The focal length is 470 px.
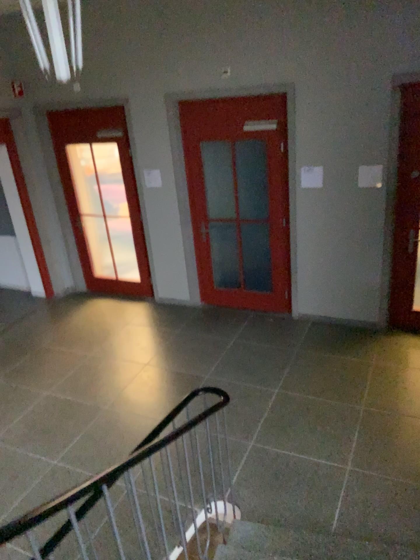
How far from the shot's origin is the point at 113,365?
15.7ft

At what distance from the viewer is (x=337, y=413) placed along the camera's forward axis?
381 centimetres

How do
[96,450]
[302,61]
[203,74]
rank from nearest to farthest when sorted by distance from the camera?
[96,450], [302,61], [203,74]

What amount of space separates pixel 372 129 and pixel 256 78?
1.18m

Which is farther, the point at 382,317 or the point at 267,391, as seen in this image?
the point at 382,317

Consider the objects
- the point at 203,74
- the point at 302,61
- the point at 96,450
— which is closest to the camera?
the point at 96,450

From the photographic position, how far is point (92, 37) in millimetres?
4844

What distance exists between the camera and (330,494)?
3111mm

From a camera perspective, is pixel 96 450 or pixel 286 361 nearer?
pixel 96 450

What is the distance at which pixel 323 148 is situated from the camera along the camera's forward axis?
176 inches

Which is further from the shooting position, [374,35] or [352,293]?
[352,293]

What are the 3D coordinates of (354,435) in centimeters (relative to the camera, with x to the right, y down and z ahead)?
(111, 123, 358)

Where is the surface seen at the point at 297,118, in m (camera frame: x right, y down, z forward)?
(0.84, -1.48, 4.44)

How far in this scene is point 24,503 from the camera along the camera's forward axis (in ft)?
10.7

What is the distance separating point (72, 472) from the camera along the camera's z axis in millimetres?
3490

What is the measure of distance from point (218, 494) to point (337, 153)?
3144mm

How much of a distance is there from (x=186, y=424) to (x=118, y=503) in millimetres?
1001

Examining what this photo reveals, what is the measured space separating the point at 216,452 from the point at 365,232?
8.74ft

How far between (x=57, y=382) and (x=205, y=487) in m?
2.17

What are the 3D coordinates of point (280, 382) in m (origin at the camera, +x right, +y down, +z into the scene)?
(0.64, 0.98, 4.23)

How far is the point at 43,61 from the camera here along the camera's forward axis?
2.77 m

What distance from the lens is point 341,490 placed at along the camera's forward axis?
10.3 feet

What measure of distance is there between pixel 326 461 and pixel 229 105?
341cm
